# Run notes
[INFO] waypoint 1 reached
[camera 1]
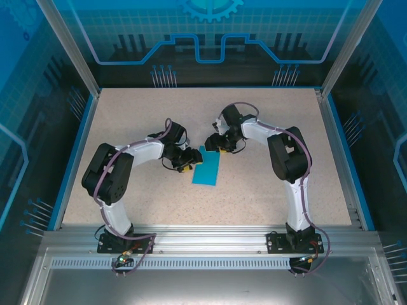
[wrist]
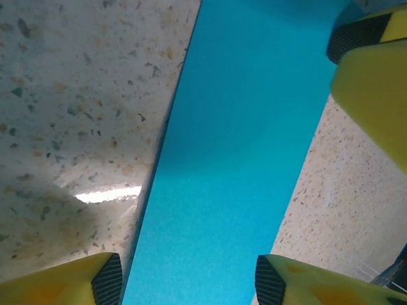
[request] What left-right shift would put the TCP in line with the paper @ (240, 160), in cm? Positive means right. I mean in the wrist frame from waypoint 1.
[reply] +2.4
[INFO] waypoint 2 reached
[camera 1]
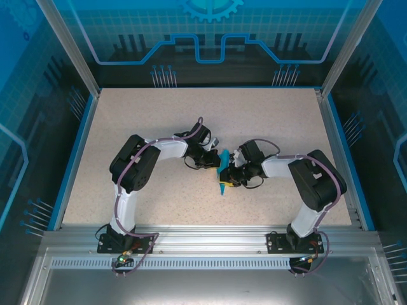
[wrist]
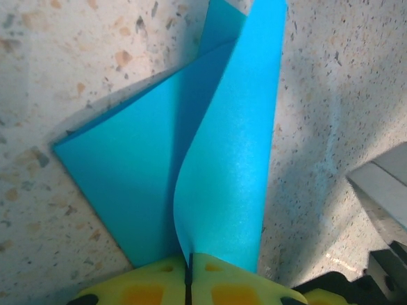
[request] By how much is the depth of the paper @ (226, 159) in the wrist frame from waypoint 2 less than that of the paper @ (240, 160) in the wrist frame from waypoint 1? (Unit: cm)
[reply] 4.6
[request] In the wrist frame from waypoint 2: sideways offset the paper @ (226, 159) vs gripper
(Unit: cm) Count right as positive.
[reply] +1.1
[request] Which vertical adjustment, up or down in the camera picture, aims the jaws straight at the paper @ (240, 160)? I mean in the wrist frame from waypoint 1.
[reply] up
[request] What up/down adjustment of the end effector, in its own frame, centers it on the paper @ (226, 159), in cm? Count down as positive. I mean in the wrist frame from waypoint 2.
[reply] -3.7
